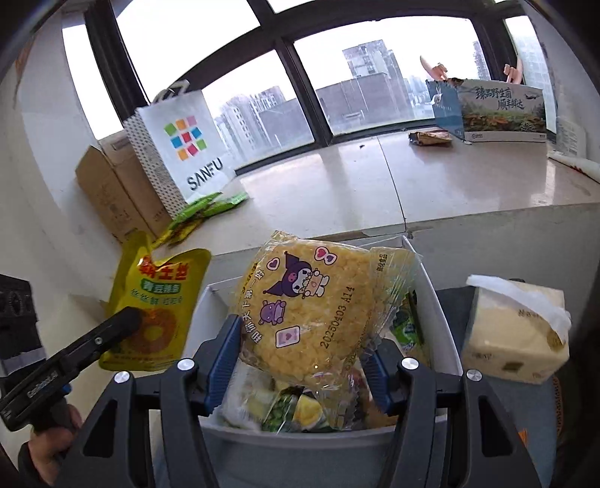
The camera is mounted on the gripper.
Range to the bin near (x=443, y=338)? roughly 15.8 cm
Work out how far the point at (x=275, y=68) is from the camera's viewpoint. roughly 58.2 cm
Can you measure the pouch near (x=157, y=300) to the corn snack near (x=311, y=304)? roughly 12.2 cm
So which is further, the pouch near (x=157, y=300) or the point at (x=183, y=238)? the point at (x=183, y=238)
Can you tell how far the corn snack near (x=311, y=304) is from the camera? roughly 10.2 cm
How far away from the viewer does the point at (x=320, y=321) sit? roughly 9.7 cm
